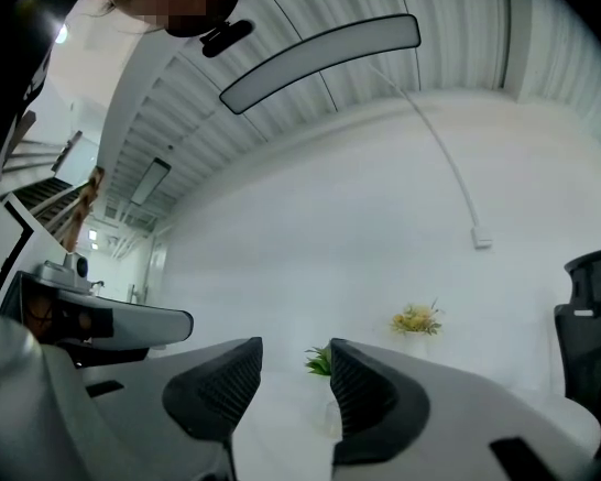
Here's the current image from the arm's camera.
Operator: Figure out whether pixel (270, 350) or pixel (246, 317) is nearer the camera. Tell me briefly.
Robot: Depth-wise, of pixel (246, 317) and pixel (270, 350), the nearer is pixel (270, 350).
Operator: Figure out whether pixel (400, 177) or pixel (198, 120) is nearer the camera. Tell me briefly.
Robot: Depth-wise, of pixel (198, 120) and pixel (400, 177), the nearer is pixel (400, 177).
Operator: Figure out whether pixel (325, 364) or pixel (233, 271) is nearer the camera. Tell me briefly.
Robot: Depth-wise, of pixel (233, 271) and pixel (325, 364), the nearer is pixel (325, 364).
